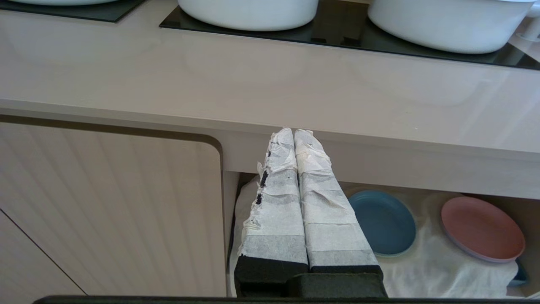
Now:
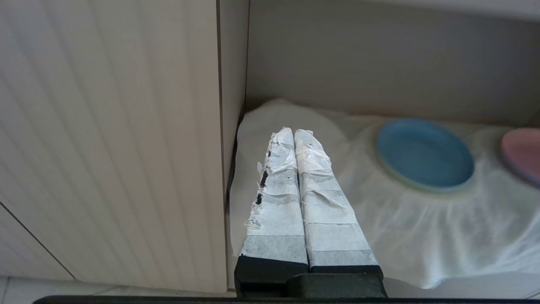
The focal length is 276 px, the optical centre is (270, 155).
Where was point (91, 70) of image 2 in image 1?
[138, 215]
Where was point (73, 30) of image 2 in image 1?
[129, 200]
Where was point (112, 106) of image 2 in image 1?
[149, 231]
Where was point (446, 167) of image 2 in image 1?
[396, 234]
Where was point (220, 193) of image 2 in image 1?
[222, 270]
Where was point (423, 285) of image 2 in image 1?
out of view
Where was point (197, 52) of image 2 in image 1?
[208, 210]
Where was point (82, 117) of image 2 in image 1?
[128, 235]
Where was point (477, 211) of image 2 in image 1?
[416, 271]
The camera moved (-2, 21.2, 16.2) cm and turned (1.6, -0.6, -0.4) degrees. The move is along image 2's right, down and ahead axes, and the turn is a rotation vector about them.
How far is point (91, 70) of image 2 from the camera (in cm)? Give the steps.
Same point in image 1: (138, 215)
Lens distortion: small
Without the rotation = (138, 215) rotated by (-1.6, 0.6, 0.4) degrees = (140, 222)
Shift in y = 222 − 70 = 152 px
Pixels from centre = 222 − 155 = 67 px
Depth = (focal length × move down − pixels from centre × move ahead) / shift = (276 × 21.2 − 67 × 16.2) / 152 = (5851.2 − 1085.4) / 152 = 4765.8 / 152 = 31.4 cm
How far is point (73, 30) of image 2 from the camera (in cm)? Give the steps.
Same point in image 1: (129, 200)
Lens distortion: small
Without the rotation = (129, 200) rotated by (-1.6, 0.6, 0.4) degrees = (132, 207)
Shift in y = 207 − 30 = 177 px
Pixels from centre = 207 − 155 = 52 px
Depth = (focal length × move down − pixels from centre × move ahead) / shift = (276 × 21.2 − 52 × 16.2) / 177 = (5851.2 − 842.4) / 177 = 5008.8 / 177 = 28.3 cm
